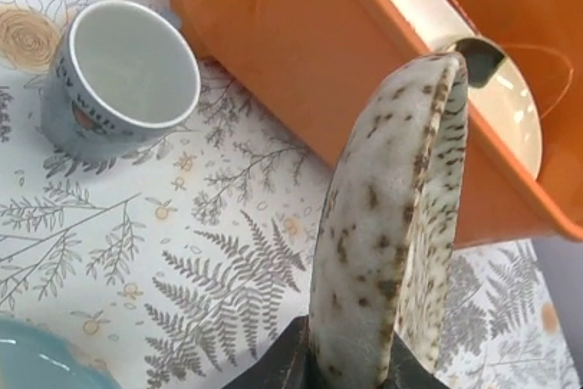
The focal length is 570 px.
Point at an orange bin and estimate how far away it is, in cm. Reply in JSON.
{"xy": [287, 43], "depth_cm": 35.6}
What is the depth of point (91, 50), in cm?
28.6
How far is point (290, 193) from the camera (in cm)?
45.4
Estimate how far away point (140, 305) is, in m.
0.351
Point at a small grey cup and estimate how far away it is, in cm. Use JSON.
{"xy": [125, 79], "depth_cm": 30.9}
